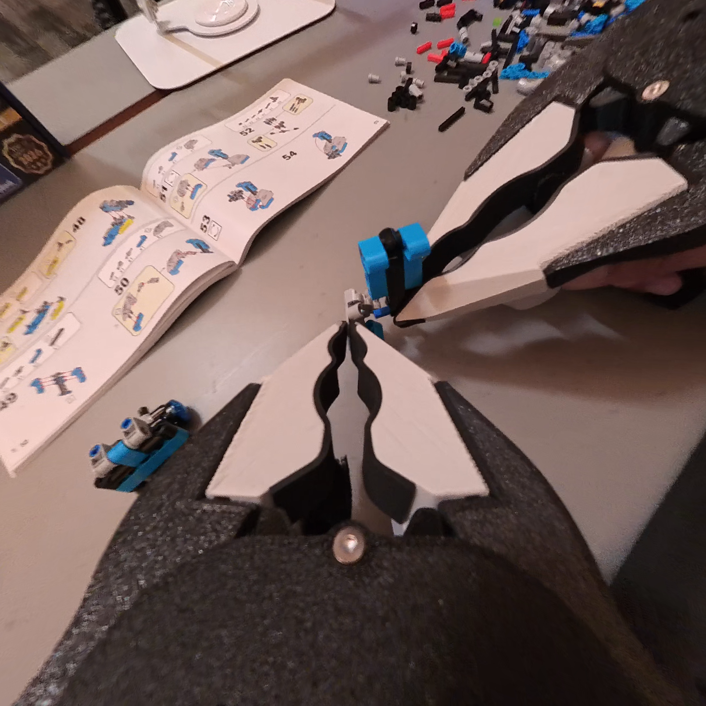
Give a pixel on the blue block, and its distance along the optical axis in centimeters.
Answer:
[393,263], 11.7 centimeters

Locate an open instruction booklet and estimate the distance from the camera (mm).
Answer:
[191, 229], 230 mm

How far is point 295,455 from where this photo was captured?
0.235ft

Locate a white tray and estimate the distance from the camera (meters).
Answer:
(214,46), 0.319 meters

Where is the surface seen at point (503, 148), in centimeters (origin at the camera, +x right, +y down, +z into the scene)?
(6.4, -8.7, 12.6)

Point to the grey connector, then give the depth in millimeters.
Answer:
(357, 302), 151 millimeters

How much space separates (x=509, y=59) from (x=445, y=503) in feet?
1.25

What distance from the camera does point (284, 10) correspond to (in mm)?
333

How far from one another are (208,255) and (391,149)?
172 millimetres

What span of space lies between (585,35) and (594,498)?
0.39 m

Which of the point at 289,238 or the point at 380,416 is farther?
the point at 289,238

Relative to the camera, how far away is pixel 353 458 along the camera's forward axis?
164 millimetres

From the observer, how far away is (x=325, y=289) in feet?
0.67

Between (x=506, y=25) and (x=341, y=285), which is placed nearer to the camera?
(x=341, y=285)

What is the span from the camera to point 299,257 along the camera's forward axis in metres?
0.22

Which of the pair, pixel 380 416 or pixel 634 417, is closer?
pixel 380 416

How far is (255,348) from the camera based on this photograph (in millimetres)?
194

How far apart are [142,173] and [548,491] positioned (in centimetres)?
35.9

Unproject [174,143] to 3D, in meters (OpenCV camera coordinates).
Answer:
(-0.150, -0.175, 0.248)

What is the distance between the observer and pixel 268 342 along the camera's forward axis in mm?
194

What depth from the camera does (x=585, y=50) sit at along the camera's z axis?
4.52 inches
